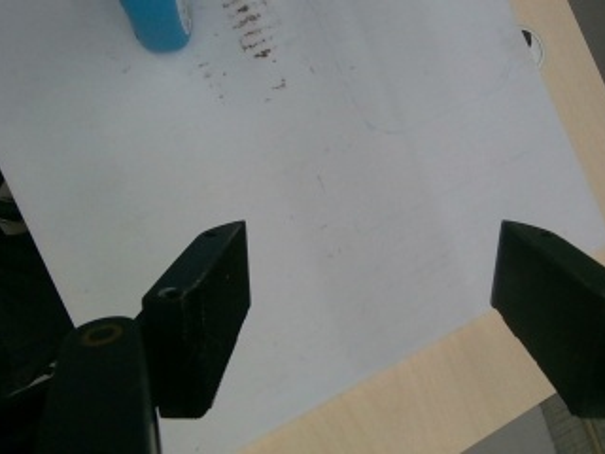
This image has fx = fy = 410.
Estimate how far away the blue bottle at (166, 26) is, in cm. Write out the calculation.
Actual size ≈ 4.3 cm
Opposite edges: (133, 26), (190, 26)
Size in pixels = 190 − 133 = 57 px
Distance = focal length × actual size ÷ size in pixels = 410 × 4.3 ÷ 57 = 30.9 cm
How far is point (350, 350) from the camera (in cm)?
37.5
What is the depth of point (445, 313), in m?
0.40
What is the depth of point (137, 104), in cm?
35.2
